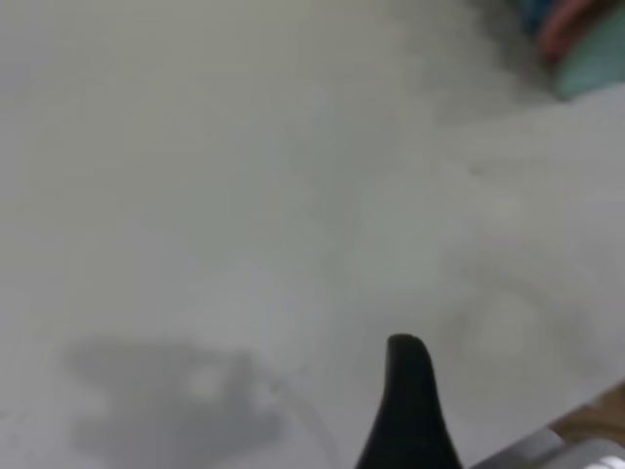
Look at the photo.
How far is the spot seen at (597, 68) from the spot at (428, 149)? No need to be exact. About 17 centimetres.
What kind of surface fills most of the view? A plain, smooth pale grey surface
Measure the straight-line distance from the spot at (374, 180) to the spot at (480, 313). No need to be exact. About 16 centimetres.
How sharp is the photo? The photo is blurry, with soft edges and little fine detail.
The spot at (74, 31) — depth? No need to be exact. About 52 centimetres.
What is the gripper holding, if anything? Nothing that can be seen
